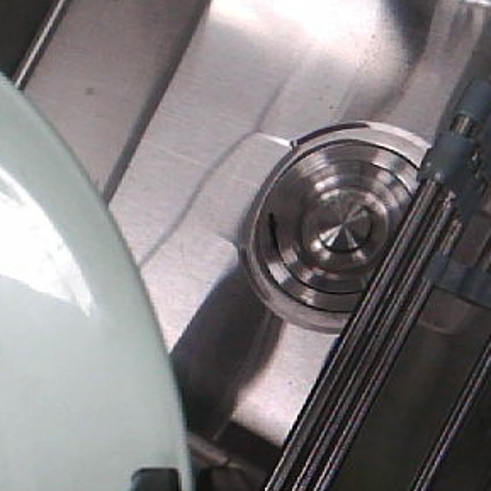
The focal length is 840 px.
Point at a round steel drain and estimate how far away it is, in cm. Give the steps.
Location: (333, 201)
Opposite edges: (276, 312), (372, 125)
Apparent size = √((372 − 276)² + (312 − 125)²) = 210 px
True size ≈ 13.4 cm
Depth = focal length × true size ÷ apparent size = 840 × 13.4 ÷ 210 = 53.6 cm
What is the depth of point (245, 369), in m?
0.531
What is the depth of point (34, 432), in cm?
15.3
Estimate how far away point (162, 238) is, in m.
0.575
